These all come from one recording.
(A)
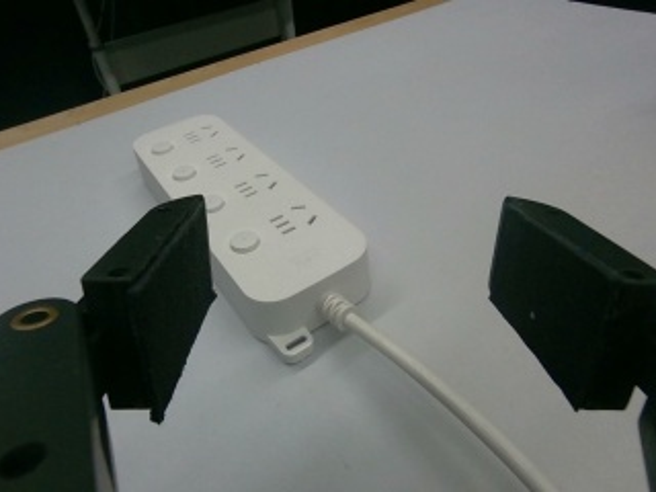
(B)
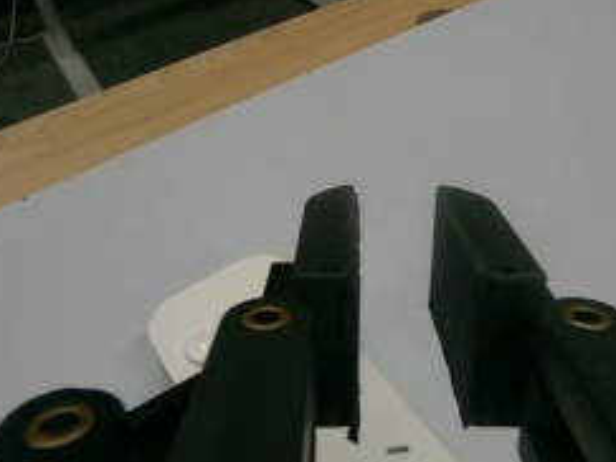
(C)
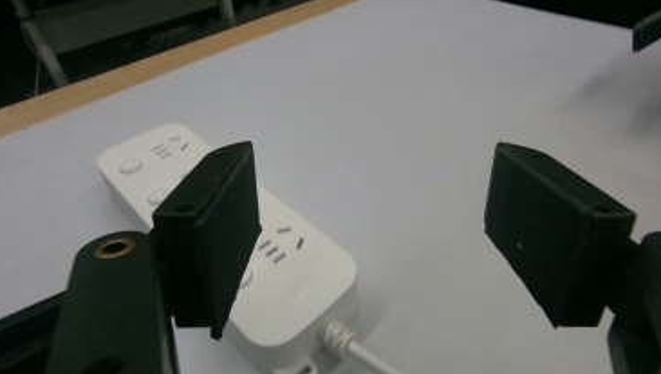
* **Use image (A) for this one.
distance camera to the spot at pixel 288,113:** 16.0 inches.
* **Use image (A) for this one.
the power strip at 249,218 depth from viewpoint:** 9.5 inches.
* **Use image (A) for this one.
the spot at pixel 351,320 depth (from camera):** 7.9 inches.
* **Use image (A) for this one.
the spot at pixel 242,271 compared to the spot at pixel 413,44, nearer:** The spot at pixel 242,271.
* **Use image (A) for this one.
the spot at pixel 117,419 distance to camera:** 7.7 inches.
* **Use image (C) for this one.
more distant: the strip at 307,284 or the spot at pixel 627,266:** The strip at 307,284.
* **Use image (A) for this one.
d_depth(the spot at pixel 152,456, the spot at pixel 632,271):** 4.2 inches.
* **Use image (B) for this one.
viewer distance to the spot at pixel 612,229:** 11.4 inches.
